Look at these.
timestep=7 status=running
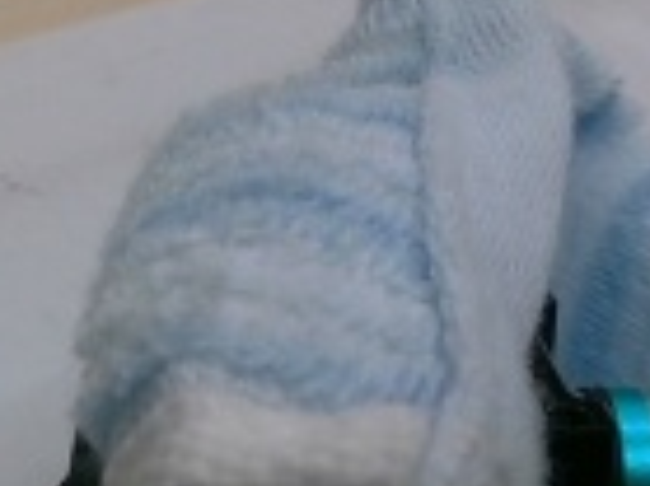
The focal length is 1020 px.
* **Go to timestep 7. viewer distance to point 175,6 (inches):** 13.1
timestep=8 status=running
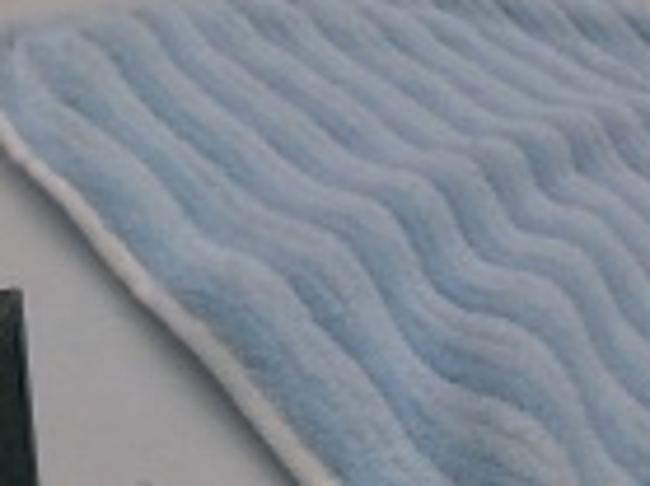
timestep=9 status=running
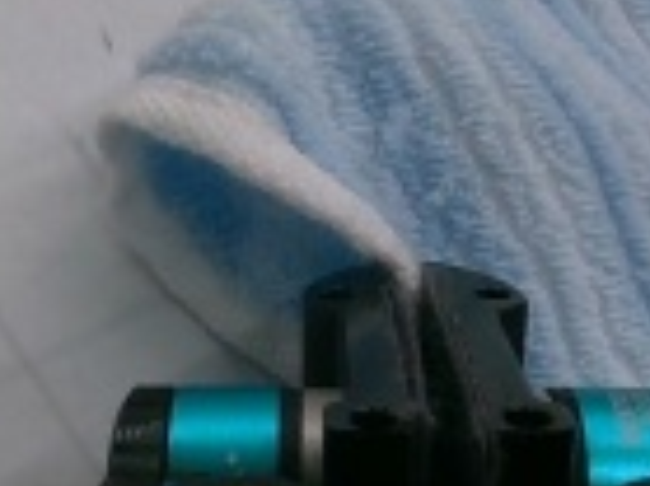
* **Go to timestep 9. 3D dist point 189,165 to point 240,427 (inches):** 1.2
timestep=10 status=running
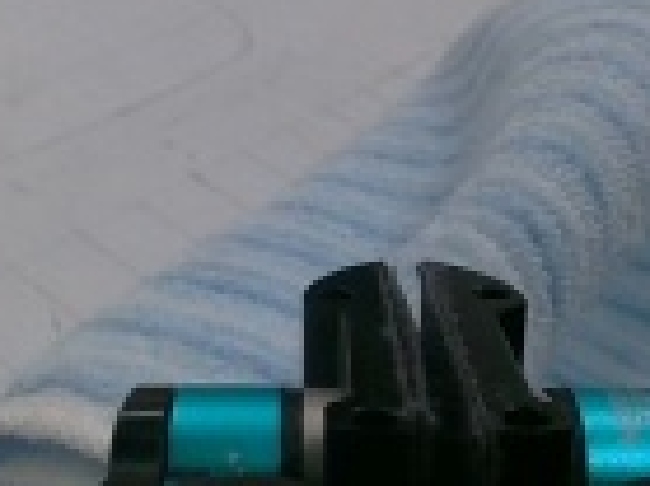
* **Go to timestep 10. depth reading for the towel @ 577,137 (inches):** 8.1
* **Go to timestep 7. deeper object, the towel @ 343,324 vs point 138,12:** point 138,12
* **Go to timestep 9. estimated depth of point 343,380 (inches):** 3.4
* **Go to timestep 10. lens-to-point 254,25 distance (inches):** 13.4
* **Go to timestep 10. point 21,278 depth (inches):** 8.5
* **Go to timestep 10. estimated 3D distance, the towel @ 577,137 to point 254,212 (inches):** 3.2
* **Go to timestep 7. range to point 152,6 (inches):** 13.0
